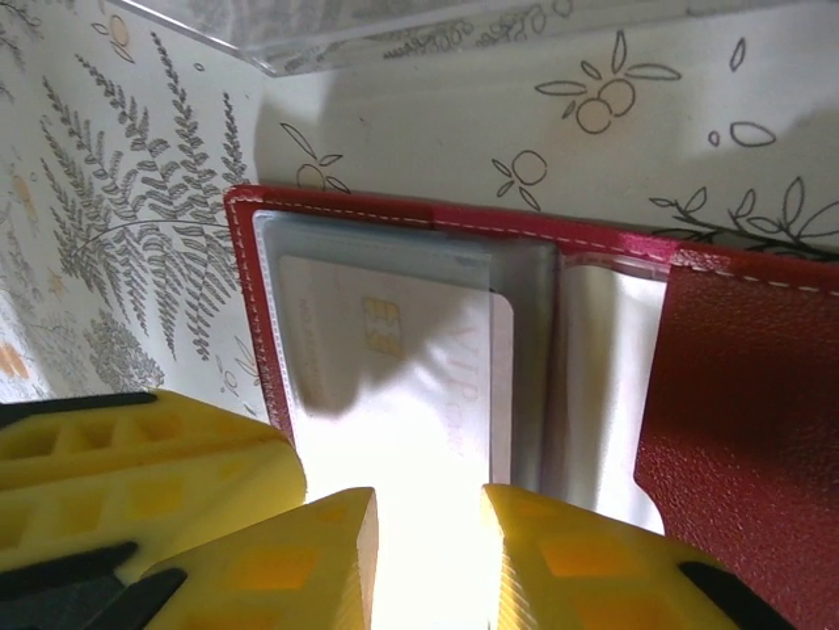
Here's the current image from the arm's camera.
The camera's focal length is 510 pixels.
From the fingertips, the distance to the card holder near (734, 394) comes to 2 in.
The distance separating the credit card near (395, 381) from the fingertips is 1 in.
